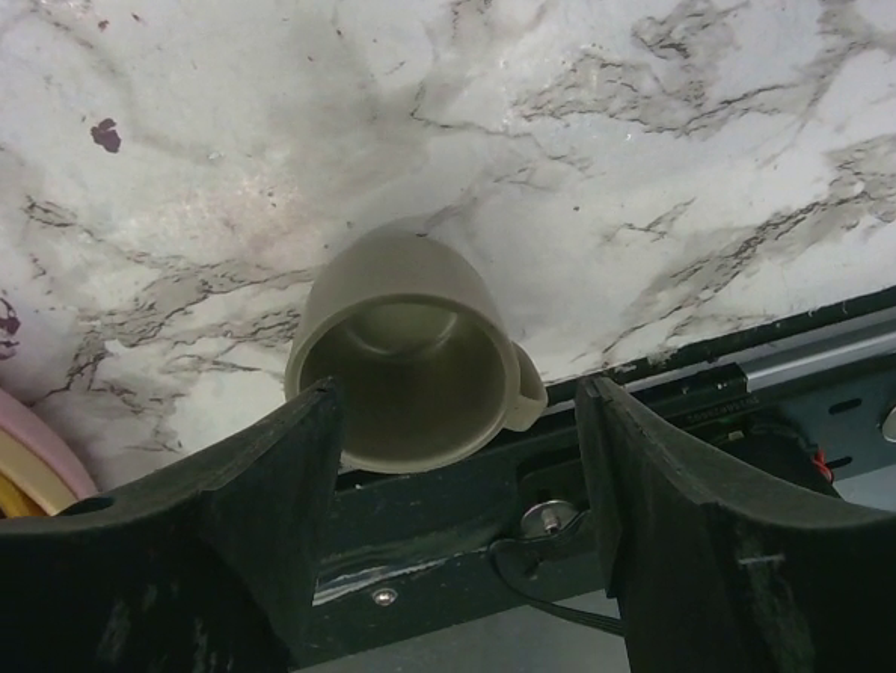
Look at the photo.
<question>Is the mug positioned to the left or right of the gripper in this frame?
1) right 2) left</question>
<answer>2</answer>
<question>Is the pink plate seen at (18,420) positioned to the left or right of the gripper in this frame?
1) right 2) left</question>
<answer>2</answer>
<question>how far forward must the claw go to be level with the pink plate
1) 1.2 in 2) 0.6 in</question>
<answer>2</answer>
